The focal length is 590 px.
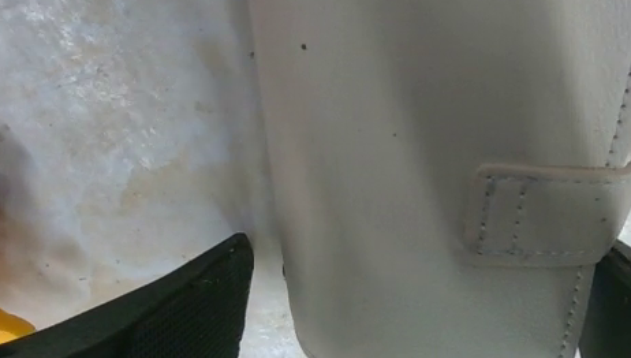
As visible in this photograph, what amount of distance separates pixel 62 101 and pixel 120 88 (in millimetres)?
13

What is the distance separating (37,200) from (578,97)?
0.405 ft

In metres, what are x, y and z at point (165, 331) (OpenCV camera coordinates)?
(-0.024, 0.025, 0.101)

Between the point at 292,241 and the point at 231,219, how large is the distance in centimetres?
3.4

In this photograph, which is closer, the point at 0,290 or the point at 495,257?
the point at 495,257

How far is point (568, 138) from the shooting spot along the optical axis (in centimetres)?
9.3

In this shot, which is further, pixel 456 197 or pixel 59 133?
pixel 59 133

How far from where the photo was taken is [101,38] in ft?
0.429

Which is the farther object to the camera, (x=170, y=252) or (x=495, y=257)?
(x=170, y=252)

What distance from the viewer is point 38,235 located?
15.5 cm

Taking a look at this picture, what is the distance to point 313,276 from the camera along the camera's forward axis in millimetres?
122

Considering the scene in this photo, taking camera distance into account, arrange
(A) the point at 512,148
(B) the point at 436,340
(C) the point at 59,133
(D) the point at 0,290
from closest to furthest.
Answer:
(A) the point at 512,148
(B) the point at 436,340
(C) the point at 59,133
(D) the point at 0,290

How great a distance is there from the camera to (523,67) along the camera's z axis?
88mm

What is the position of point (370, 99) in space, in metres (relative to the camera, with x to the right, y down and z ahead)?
(0.009, -0.013, 0.097)

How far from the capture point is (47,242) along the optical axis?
156 millimetres

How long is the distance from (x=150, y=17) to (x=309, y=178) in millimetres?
50

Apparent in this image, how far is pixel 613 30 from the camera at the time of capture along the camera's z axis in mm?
84

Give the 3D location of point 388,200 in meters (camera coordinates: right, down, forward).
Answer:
(0.013, 0.004, 0.105)

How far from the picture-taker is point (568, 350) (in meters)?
0.119

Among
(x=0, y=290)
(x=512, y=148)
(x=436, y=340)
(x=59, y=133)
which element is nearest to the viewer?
(x=512, y=148)

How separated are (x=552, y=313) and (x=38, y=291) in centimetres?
12.7

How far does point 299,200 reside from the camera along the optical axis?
0.377 ft

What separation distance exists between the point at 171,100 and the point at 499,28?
7.9cm
